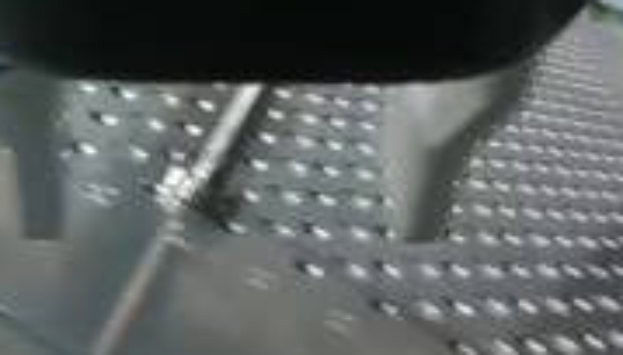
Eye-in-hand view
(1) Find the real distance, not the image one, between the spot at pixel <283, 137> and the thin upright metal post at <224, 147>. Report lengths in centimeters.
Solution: 6.4 centimetres
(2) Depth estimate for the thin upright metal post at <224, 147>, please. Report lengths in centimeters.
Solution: 24.2 centimetres
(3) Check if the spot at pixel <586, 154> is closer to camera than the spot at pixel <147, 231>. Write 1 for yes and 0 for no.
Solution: 0
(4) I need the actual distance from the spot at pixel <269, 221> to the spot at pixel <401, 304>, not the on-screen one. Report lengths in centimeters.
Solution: 3.6 centimetres
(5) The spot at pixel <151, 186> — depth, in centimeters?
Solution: 24.0 centimetres
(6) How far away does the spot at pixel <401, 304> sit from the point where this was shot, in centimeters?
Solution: 25.5 centimetres
